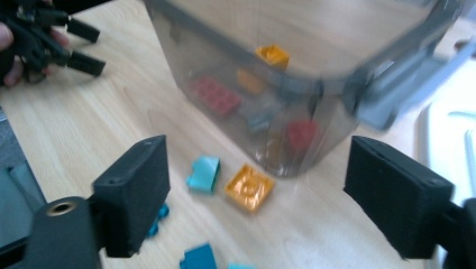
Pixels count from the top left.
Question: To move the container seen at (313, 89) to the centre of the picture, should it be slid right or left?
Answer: left

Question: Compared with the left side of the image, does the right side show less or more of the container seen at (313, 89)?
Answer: more

